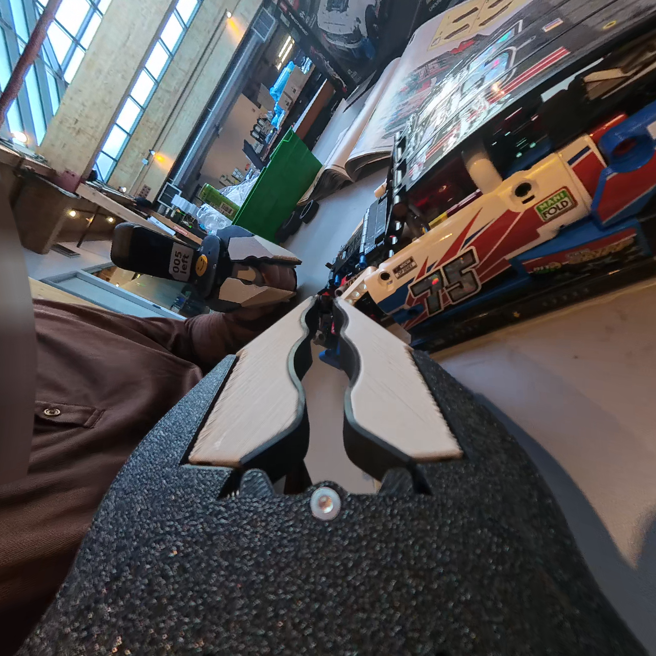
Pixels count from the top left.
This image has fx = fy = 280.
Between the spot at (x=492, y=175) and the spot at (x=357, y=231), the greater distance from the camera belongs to the spot at (x=357, y=231).
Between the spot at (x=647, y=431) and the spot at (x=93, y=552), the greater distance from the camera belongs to the spot at (x=647, y=431).
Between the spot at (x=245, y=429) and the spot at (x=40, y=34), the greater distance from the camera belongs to the spot at (x=40, y=34).
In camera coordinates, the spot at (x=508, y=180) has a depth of 105mm.
